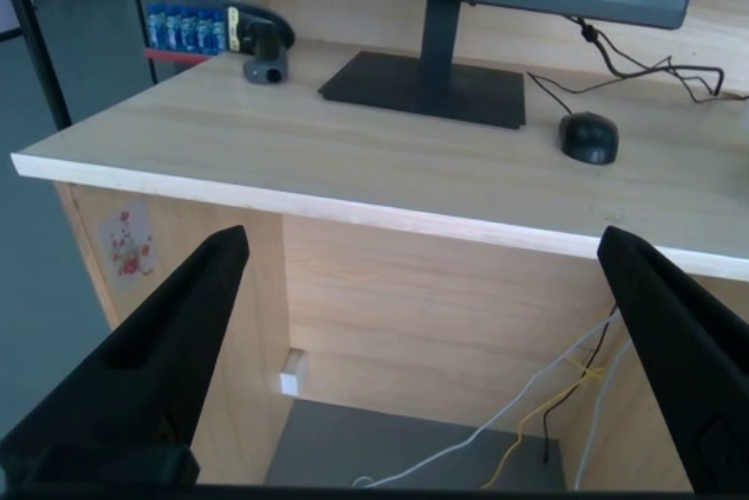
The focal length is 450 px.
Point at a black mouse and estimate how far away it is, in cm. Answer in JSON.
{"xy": [590, 131], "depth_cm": 42.5}
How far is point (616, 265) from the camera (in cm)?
12.3
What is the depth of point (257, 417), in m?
0.961
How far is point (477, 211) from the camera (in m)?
0.327
